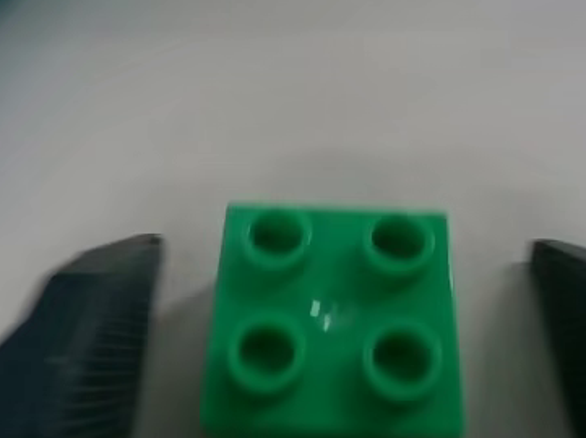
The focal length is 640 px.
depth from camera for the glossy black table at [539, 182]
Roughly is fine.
I can't find the glossy black table in this picture.
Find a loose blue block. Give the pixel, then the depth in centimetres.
This photo doesn't show any loose blue block.
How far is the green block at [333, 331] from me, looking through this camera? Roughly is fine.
8 cm, roughly.
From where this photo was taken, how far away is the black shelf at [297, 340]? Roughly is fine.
I'd need a view that shows the black shelf, and this one doesn't.
